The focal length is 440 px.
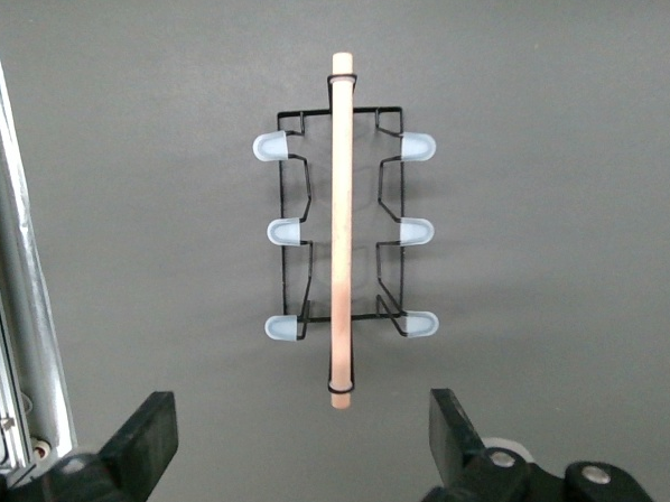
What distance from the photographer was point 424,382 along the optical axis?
1.646ft

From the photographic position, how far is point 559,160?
46.5 cm

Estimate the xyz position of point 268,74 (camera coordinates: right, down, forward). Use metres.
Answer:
(-0.069, -0.183, 0.450)

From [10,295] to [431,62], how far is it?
0.523m

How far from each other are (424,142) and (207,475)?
1.502 ft

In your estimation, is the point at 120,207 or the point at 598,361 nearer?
the point at 120,207

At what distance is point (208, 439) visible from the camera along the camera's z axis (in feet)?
1.673

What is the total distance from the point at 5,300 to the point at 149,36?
32.9 centimetres

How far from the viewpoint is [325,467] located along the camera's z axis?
20.34 inches

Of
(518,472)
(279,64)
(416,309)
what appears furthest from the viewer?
(416,309)

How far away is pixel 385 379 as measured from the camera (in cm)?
50.1

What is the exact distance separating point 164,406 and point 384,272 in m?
0.362

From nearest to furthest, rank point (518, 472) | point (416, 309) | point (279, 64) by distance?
point (518, 472), point (279, 64), point (416, 309)

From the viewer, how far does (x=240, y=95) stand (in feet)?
1.486

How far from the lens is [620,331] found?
1.620ft

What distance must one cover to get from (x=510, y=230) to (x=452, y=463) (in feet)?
1.303

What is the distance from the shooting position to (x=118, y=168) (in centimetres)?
46.3

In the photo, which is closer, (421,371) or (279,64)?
(279,64)

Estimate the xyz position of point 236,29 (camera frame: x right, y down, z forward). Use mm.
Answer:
(-101, -227, 444)

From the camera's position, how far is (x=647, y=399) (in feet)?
1.660

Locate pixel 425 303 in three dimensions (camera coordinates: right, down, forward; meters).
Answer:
(0.101, 0.059, 0.488)

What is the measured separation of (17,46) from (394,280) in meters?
0.466

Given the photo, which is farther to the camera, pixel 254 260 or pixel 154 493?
pixel 154 493
